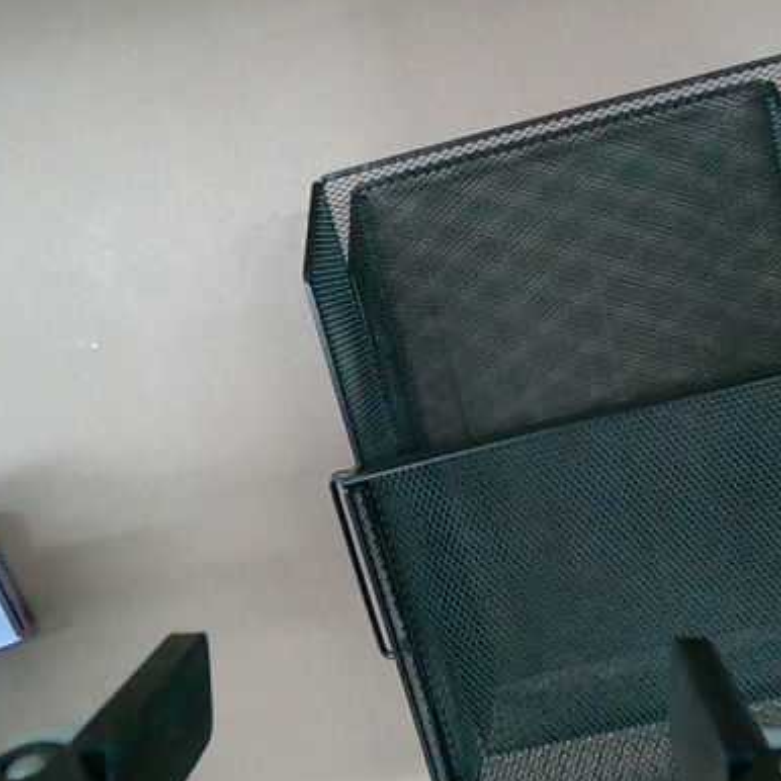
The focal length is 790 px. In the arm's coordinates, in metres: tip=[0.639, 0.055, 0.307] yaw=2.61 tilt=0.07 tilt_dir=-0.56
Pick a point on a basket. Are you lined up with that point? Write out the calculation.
Basket: pixel (658, 490)
Where the gripper would land: (512, 412)
Offset right in the picture: about 0.087 m
Offset up in the picture: about -0.047 m
Picture right, in the arm's axes = (cos(yaw), sin(yaw)) = (cos(2.61), sin(2.61)) = (-0.862, 0.507)
Picture up, in the arm's axes = (-sin(yaw), cos(yaw)) = (-0.507, -0.862)
Move = offset right * picture right + offset up * picture up = 0.087 * (-0.862, 0.507) + (-0.047) * (-0.507, -0.862) = (-0.051, 0.085) m
Goal = tip + move = (0.639, 0.055) + (-0.051, 0.085) = (0.588, 0.140) m
Distance to move = sqrt((-0.051)^2 + 0.085^2) = 0.099 m
Lined up (within 0.02 m)? 0.099 >= 0.02, so no
